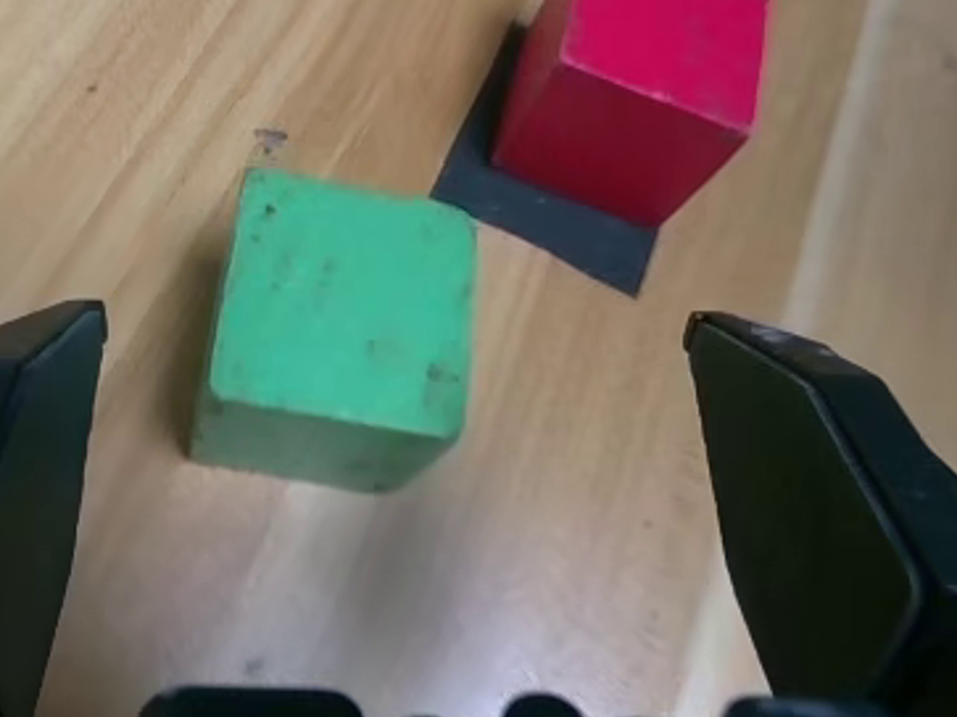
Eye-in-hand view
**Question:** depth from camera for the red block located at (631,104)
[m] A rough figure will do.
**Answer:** Around 0.19 metres.

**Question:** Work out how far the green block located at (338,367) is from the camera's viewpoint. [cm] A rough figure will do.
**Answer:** Around 16 centimetres.

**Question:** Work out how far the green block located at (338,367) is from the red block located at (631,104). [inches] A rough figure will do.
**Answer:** Around 3 inches.

